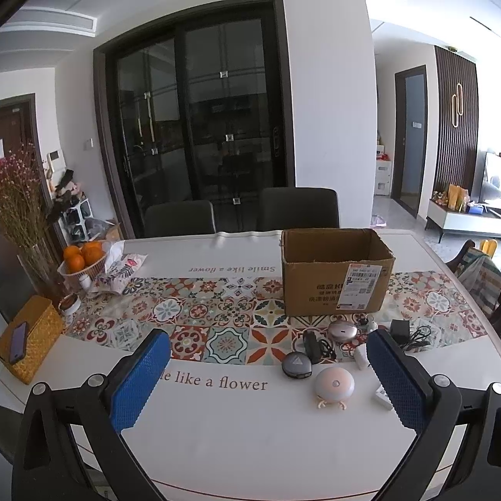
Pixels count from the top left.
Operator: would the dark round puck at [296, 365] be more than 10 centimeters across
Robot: No.
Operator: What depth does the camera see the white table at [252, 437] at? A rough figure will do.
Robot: About 31 centimeters.
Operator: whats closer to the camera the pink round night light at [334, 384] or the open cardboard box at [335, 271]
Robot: The pink round night light.
